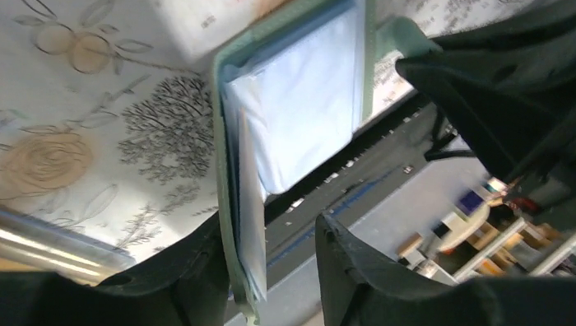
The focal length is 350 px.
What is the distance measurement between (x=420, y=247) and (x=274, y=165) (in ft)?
2.301

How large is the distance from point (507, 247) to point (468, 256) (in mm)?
482

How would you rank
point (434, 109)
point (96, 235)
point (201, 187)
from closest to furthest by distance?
point (96, 235), point (201, 187), point (434, 109)

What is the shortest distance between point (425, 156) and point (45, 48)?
1.040 feet

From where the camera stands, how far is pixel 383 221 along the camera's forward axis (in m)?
0.432

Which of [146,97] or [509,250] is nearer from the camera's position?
[146,97]

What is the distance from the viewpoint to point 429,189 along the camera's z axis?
0.473m

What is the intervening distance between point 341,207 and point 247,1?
221 mm

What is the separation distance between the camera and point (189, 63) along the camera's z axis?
126 millimetres

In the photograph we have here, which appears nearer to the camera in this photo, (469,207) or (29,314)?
(29,314)

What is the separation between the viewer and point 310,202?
0.271m

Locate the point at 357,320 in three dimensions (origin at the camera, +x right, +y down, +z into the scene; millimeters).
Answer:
(13, 29, 66)

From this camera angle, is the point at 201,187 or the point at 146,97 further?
the point at 201,187

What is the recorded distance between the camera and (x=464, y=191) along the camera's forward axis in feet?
2.104

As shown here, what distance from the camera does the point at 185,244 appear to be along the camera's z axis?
9.8 cm

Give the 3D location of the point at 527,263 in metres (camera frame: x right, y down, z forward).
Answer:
(2.203, 0.920, 3.264)

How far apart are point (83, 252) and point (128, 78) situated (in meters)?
0.084

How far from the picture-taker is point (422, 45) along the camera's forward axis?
0.563 ft

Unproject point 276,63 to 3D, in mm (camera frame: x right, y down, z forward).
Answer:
(-5, -39, 140)

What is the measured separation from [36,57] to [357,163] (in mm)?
219

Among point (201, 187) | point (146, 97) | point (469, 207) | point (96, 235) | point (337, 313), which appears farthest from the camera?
point (469, 207)

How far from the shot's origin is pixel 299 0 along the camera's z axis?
0.132 m

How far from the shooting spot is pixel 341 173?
0.269 metres
